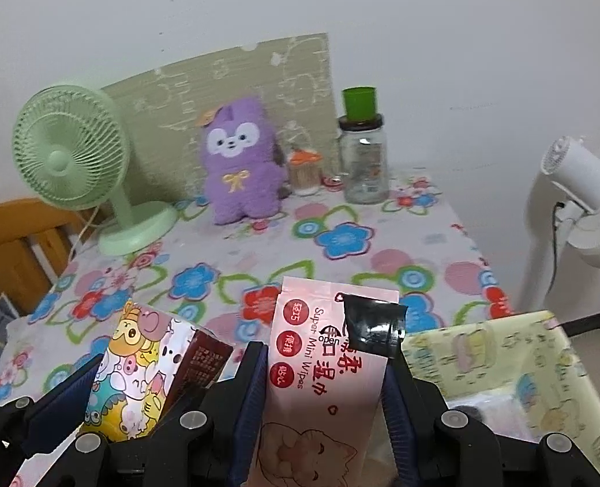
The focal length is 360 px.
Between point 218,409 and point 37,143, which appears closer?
point 218,409

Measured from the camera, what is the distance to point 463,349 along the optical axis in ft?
0.720

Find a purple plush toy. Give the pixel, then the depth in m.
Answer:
(241, 168), 0.569 m

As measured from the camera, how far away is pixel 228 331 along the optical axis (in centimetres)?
39.0

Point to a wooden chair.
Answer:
[2,242]

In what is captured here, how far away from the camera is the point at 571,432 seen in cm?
15.5

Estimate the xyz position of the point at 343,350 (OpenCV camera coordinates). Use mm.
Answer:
(13, 33, 106)

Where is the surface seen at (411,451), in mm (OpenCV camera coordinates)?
(24, 47, 67)

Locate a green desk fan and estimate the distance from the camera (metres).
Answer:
[76, 161], 0.445 metres

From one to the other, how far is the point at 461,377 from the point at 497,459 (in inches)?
7.93

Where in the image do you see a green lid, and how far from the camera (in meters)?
[360, 104], 0.498 meters

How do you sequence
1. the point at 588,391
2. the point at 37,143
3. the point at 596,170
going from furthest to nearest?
the point at 596,170, the point at 37,143, the point at 588,391

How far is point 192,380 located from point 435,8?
2.230ft

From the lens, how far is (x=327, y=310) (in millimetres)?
112

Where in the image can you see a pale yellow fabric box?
(555, 386)

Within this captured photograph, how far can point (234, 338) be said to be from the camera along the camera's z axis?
0.379 metres

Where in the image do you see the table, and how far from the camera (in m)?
(344, 237), 0.505 m

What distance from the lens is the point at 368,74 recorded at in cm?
59.2

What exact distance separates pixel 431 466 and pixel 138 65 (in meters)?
0.733

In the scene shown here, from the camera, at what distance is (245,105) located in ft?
1.978

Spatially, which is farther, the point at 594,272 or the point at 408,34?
the point at 594,272

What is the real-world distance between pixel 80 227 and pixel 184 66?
1.422 ft

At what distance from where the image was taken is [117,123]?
45.7 centimetres
